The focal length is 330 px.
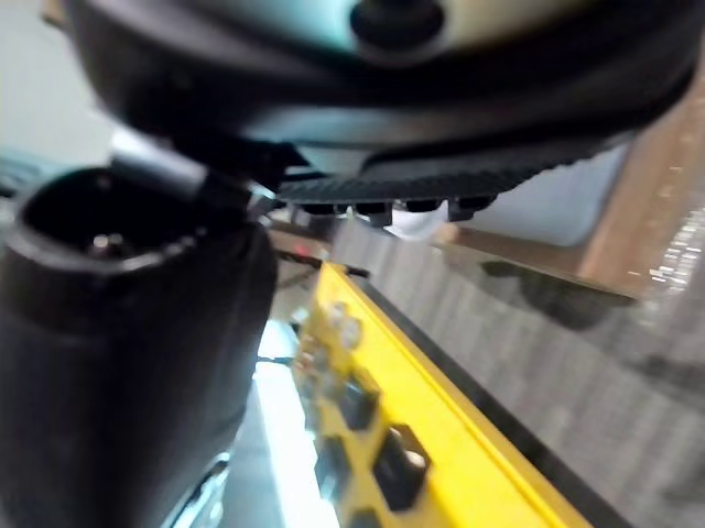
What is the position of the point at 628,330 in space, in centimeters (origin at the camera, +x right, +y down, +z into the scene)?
(46.6, 10.5, 58.1)

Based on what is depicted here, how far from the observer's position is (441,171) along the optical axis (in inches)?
2.44

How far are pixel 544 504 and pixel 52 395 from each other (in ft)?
1.918

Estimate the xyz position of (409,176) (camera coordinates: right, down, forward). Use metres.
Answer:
(0.010, -0.018, 0.065)

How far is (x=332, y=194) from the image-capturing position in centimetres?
7.4

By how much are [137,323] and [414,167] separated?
51 mm

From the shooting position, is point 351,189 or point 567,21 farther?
point 351,189

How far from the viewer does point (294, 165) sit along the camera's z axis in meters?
0.060

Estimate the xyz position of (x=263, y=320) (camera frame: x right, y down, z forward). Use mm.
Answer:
(-21, 11, 74)

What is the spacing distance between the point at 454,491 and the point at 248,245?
2.060ft

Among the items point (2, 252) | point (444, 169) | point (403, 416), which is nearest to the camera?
point (2, 252)

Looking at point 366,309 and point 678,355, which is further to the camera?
point 366,309

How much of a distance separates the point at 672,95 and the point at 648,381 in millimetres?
683

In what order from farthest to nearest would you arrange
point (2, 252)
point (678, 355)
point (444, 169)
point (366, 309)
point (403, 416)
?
point (366, 309) > point (403, 416) > point (678, 355) > point (444, 169) > point (2, 252)

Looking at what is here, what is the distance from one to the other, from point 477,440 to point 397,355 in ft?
0.791

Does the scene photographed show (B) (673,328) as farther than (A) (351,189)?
Yes

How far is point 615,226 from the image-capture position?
19.94 inches

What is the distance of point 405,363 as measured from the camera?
0.711 metres

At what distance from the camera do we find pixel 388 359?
759 millimetres

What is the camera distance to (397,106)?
4.7 centimetres

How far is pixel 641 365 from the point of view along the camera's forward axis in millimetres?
555

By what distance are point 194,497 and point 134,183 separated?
0.069 m

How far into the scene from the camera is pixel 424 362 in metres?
0.714
